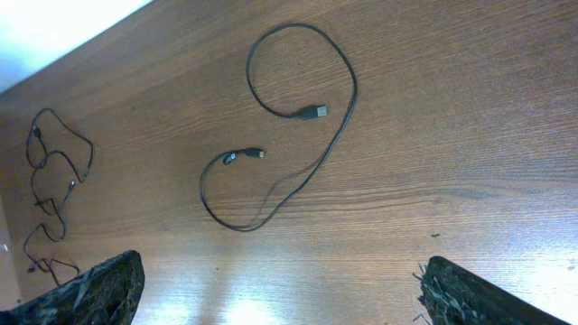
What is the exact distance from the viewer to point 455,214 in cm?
35.1

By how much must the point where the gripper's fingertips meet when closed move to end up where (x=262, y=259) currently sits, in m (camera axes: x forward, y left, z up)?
(0.382, 0.039, -0.124)

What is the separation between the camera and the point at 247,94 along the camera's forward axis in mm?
463

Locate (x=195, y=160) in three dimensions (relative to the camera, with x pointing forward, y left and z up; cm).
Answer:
(51.9, 16.1, 0.3)

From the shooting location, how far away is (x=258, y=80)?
0.452m

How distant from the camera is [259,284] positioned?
482 mm

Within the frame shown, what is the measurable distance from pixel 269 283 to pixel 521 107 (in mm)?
413

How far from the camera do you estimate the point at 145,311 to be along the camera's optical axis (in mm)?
613

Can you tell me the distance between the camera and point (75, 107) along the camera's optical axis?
0.662 meters

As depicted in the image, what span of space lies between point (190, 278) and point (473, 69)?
1.824 feet

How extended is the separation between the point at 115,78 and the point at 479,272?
27.54 inches

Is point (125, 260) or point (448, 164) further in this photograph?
point (448, 164)

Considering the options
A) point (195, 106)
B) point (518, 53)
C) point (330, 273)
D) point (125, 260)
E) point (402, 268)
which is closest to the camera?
point (125, 260)

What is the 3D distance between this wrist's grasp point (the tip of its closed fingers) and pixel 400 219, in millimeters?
323

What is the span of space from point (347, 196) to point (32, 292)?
95.3 centimetres

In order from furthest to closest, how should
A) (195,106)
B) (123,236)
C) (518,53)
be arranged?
1. (123,236)
2. (195,106)
3. (518,53)

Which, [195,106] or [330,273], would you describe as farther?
[195,106]

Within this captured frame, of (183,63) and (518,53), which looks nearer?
(518,53)

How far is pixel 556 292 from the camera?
31.6 centimetres

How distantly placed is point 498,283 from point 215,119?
17.80 inches

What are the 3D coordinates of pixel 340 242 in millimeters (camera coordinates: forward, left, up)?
(416, -77, -115)

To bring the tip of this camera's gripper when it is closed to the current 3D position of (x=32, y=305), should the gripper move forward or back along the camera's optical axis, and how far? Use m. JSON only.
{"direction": "back", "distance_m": 0.035}

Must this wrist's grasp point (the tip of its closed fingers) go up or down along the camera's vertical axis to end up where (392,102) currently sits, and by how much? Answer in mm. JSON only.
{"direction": "up", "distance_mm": 110}

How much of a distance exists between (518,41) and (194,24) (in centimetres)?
45.9

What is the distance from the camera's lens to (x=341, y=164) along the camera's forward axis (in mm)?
407

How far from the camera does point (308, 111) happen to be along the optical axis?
0.420 m

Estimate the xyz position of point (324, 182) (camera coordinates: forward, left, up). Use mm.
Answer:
(419, -54, -30)
